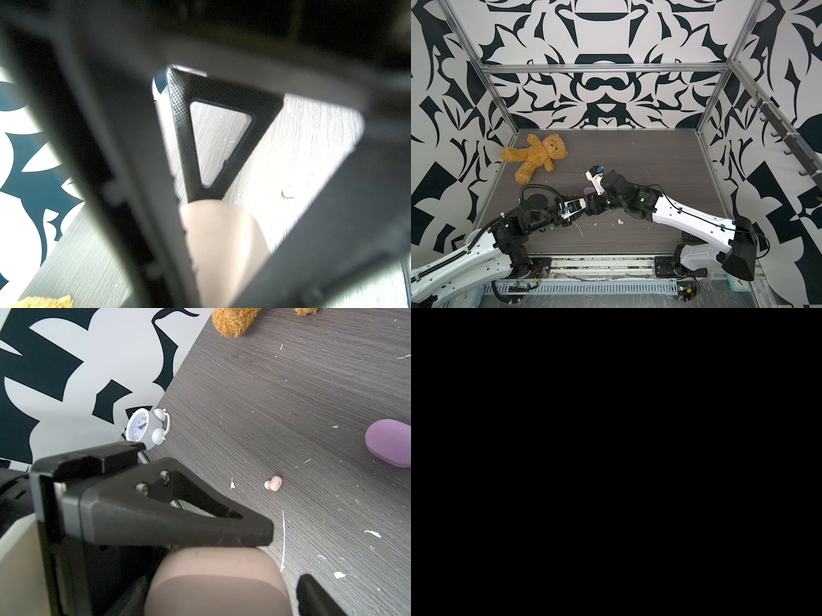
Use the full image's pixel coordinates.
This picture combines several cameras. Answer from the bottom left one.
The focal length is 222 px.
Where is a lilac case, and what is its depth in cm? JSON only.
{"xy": [396, 443], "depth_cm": 24.4}
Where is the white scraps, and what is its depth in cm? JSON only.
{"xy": [373, 533], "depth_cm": 25.6}
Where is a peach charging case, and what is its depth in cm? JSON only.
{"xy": [217, 598], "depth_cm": 8.1}
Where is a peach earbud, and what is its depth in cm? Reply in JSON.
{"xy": [274, 483], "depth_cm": 32.7}
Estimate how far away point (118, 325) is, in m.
0.51
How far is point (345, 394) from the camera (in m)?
0.31
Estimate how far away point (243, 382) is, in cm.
43.0
